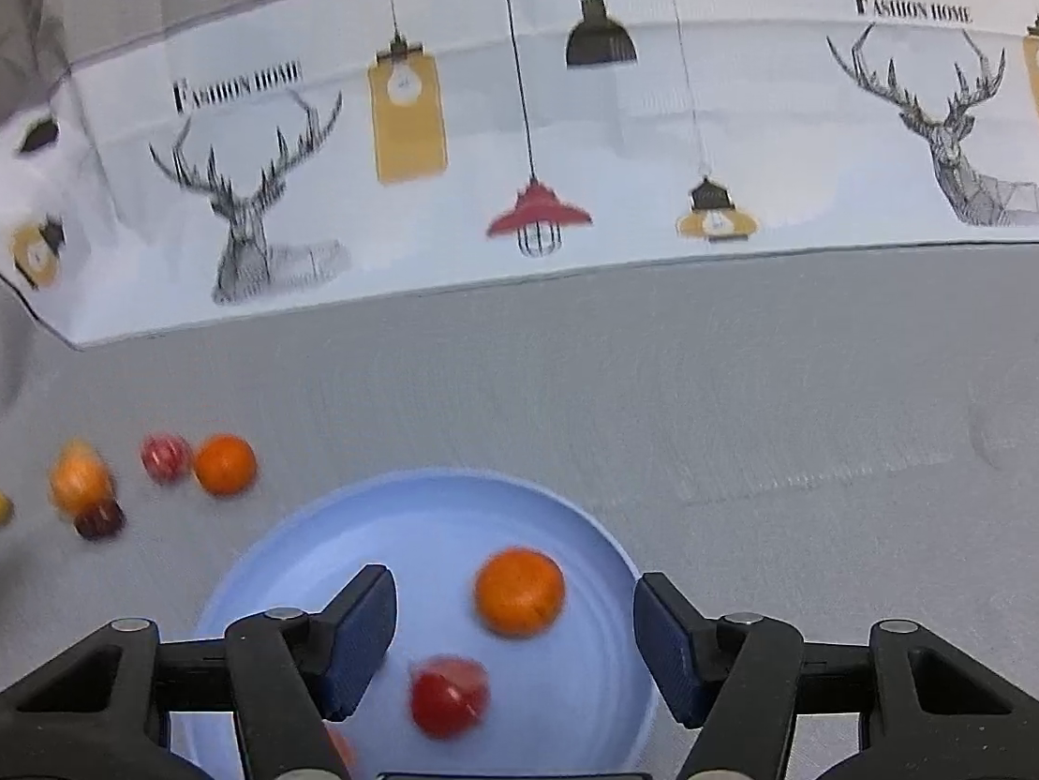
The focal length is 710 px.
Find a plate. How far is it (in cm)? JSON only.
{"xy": [298, 570], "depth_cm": 32.3}
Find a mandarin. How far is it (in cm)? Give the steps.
Pixel: (519, 592)
Endpoints: (472, 592), (565, 592)
Size in the image = 565 − 472 = 93 px
Physical size ≈ 3.9 cm
Depth = focal length × physical size / size in the image = 710 × 3.9 / 93 = 29.8 cm
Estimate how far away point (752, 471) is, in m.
0.341
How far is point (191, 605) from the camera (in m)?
0.330
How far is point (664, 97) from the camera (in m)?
0.522
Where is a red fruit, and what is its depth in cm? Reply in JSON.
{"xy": [448, 694], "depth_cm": 25.3}
